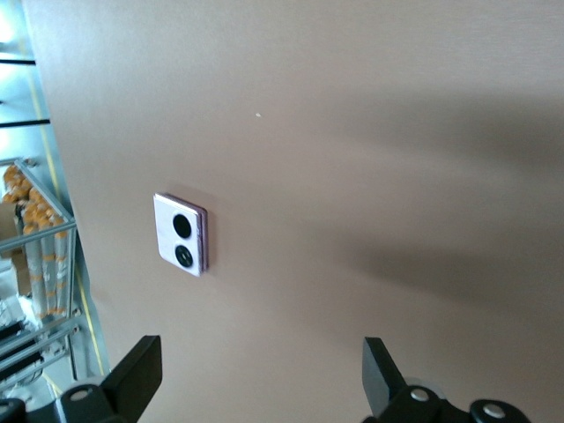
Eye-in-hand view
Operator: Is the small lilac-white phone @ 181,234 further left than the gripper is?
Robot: yes
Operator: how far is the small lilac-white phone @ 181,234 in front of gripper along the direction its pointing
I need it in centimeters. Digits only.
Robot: 23.3
